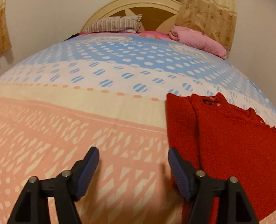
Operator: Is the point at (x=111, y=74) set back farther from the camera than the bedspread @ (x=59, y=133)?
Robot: Yep
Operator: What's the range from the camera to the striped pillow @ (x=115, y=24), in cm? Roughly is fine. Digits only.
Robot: 108
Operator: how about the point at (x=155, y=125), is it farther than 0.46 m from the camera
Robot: Nope
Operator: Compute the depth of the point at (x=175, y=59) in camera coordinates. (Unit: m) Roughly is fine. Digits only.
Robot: 0.47
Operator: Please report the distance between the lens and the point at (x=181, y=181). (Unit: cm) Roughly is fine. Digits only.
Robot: 8
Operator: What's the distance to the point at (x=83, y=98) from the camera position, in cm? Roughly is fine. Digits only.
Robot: 21
